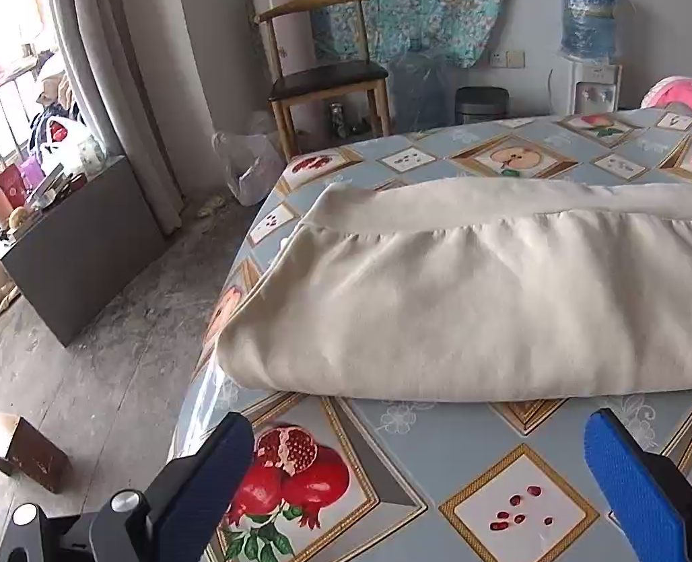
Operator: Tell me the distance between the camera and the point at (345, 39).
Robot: roughly 1.74m
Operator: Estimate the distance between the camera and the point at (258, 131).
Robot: roughly 1.73m
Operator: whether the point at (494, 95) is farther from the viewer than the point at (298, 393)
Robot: yes
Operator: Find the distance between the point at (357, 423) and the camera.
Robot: roughly 0.27m
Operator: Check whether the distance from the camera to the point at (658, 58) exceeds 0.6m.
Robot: yes
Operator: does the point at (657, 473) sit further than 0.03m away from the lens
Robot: yes
